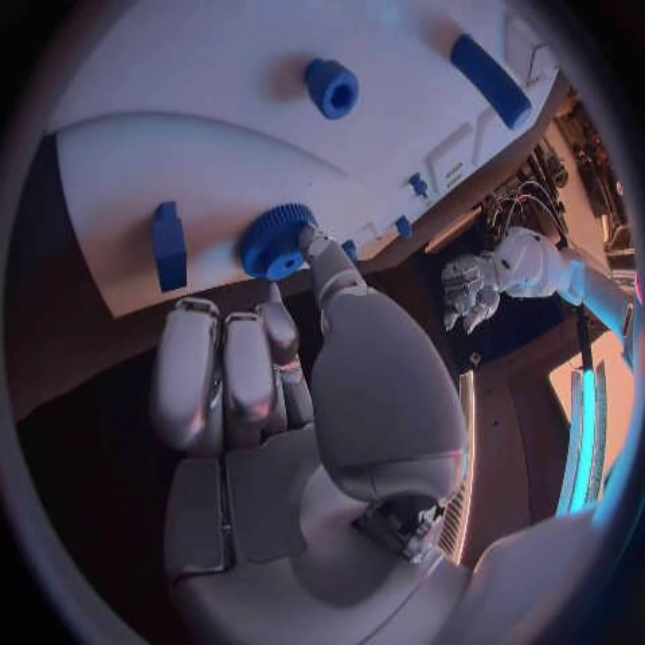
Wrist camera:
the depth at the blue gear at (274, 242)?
4.4 inches.
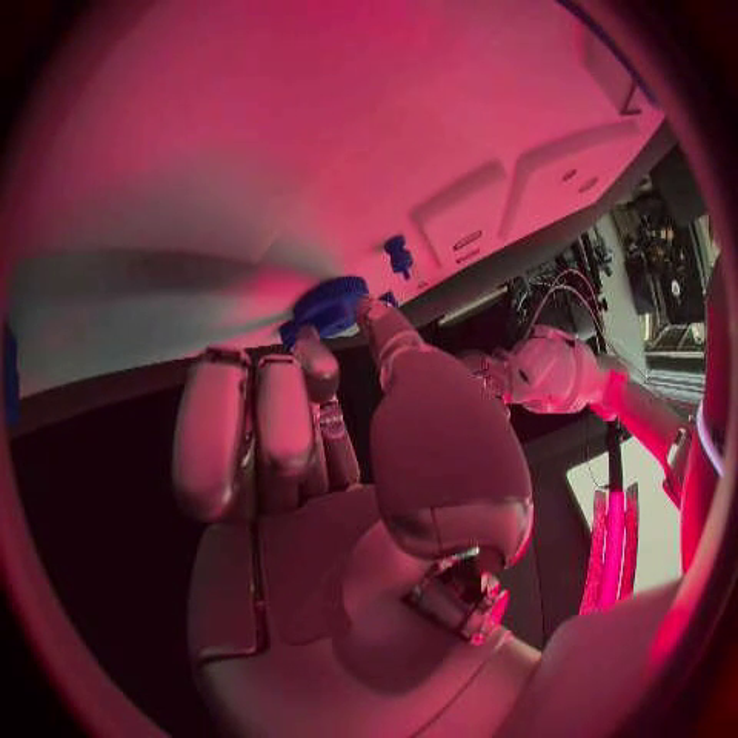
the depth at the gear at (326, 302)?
5.3 inches.
